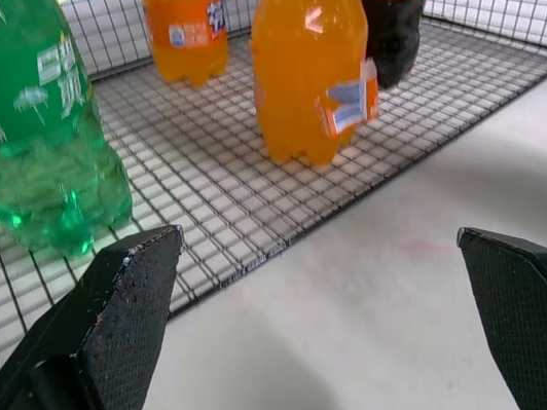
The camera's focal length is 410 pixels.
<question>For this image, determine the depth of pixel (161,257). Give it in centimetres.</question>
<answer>8.9 centimetres</answer>
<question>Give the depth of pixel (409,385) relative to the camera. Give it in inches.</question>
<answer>5.6 inches</answer>
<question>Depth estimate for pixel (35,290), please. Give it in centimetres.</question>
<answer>19.0 centimetres</answer>
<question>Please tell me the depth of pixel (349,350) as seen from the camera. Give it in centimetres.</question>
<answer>15.4 centimetres</answer>
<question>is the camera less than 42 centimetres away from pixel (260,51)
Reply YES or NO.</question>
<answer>YES</answer>
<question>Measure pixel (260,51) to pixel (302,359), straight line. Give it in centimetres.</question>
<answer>14.6 centimetres</answer>
